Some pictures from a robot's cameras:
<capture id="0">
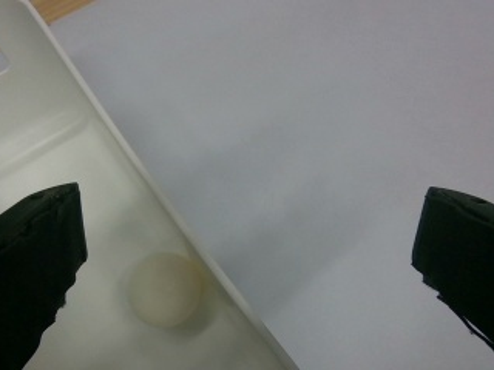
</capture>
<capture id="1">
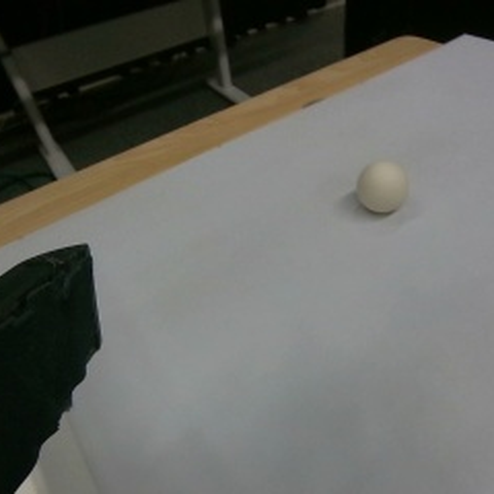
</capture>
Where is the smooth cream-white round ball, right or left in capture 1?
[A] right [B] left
A
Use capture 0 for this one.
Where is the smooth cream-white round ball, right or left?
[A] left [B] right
A
